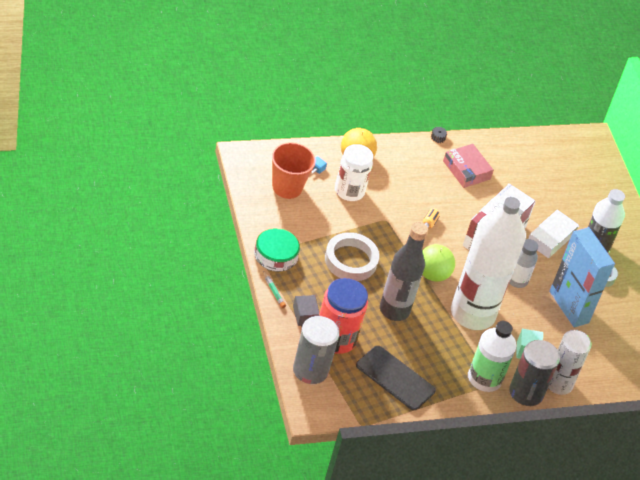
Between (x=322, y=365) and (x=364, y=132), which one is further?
(x=364, y=132)

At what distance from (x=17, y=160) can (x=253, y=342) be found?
2.622ft

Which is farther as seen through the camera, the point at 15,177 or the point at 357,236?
the point at 15,177

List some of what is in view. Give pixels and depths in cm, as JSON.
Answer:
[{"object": "jar", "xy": [345, 311], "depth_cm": 327.5}, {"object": "bottle", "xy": [493, 358], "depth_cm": 329.5}]

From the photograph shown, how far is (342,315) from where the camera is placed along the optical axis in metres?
3.282

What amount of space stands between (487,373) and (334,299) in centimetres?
31.3

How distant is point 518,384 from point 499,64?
202.0cm

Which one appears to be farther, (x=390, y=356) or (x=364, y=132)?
(x=364, y=132)

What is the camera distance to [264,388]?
4313 mm

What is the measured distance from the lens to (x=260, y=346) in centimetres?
439.3

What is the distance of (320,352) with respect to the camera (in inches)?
127.47

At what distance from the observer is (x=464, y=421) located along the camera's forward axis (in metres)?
2.939

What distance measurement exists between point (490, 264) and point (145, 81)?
6.033 feet

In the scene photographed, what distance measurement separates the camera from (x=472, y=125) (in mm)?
5014

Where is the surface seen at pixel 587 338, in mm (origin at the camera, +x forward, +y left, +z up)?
(3313, -482, -178)

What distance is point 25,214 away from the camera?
4.547m

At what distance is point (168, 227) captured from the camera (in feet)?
15.072

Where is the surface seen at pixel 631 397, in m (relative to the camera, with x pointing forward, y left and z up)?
(3.414, -0.579, -0.293)
